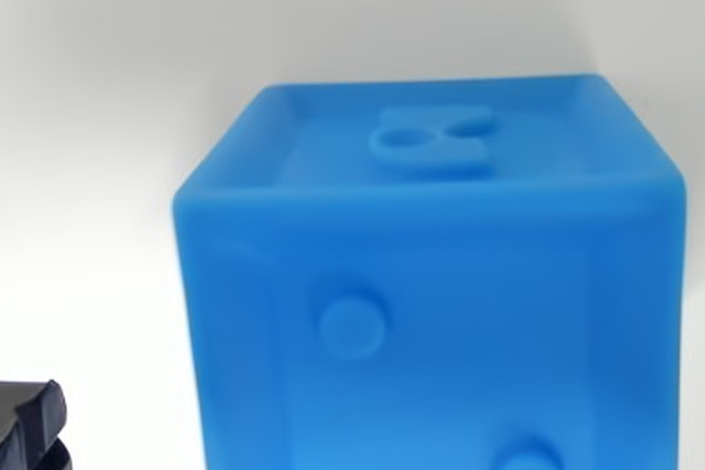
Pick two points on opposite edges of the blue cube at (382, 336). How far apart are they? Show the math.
True span: about 5.4 cm
Edges: (192, 336), (678, 336)
Span in pixels = 678 - 192 = 486 px
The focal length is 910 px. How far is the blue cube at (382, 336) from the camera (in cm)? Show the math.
Depth = focal length * true span / span in pixels = 910 * 5.4 / 486 = 10.1 cm
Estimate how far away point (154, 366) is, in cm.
16.0
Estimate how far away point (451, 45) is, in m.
0.14
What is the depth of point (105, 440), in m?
0.17
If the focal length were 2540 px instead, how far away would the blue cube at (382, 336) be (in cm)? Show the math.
Depth = focal length * true span / span in pixels = 2540 * 5.4 / 486 = 28.2 cm
